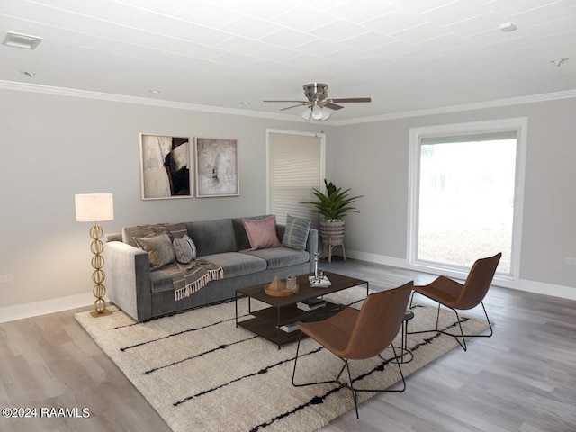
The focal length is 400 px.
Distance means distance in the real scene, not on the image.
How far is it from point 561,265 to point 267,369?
4.02 m

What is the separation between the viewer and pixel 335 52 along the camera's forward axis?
3.14m

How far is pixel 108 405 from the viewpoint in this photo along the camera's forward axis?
2605mm

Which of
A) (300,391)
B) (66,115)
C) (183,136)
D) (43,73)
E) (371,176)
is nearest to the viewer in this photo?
(300,391)

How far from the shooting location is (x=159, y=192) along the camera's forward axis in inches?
205

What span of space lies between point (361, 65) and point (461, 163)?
3098 millimetres

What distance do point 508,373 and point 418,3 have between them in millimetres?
2704

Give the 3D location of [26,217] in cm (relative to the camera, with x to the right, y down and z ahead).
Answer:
(-282, 1, 427)

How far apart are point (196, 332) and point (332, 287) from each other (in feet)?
4.51

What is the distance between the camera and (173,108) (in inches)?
207

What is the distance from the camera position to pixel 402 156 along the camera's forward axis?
637 cm

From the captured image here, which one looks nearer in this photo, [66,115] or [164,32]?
[164,32]

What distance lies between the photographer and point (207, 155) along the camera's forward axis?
18.4 ft

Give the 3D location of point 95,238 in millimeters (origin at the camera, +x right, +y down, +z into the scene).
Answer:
(-2096, 250, 4316)

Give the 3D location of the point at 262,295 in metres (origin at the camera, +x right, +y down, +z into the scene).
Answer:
(-0.24, 0.73, 3.65)

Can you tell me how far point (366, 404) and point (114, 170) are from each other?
12.8 ft

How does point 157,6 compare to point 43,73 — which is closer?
point 157,6

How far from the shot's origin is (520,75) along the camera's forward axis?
12.9 feet

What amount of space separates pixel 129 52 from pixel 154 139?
80.3 inches

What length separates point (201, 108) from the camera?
5.48 m

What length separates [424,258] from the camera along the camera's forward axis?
636 cm

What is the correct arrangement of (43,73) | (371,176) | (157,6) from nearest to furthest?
(157,6) → (43,73) → (371,176)

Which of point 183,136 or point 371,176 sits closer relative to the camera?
point 183,136
